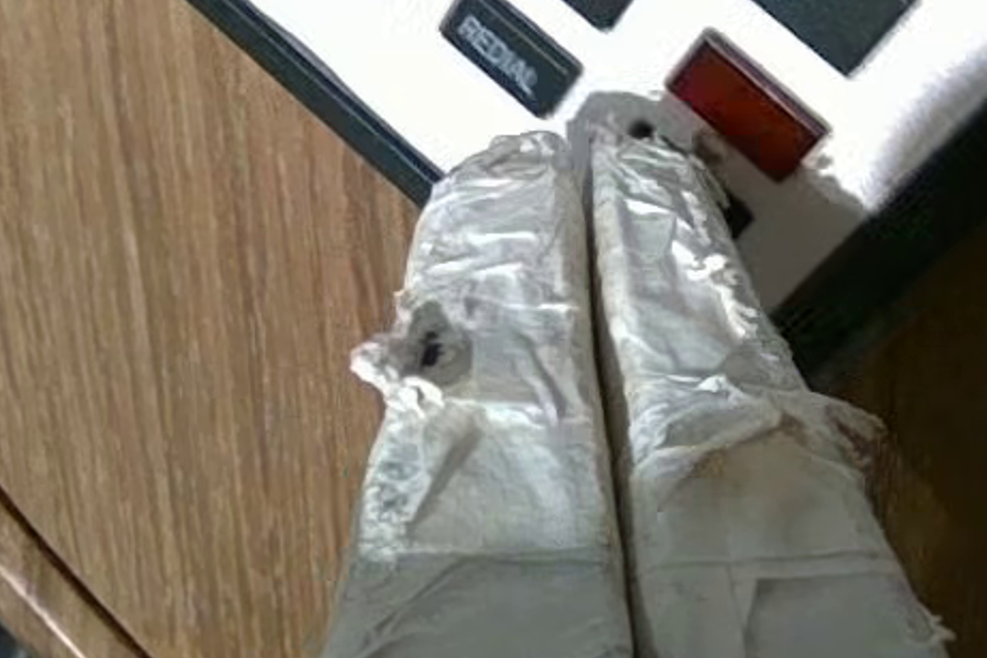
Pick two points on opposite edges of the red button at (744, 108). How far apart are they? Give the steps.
Real size ≈ 1.4 cm
Edges: (689, 58), (800, 160)
Size in the image = √((800 − 689)² + (160 − 58)²) = 151 px
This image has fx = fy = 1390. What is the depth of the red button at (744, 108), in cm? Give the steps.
Distance from the camera = focal length × real size / size in the image = 1390 × 1.4 / 151 = 12.9 cm
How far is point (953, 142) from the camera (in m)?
0.122
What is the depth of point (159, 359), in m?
0.223
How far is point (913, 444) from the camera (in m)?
0.171
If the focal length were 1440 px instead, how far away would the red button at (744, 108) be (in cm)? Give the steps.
Distance from the camera = focal length × real size / size in the image = 1440 × 1.4 / 151 = 13.4 cm
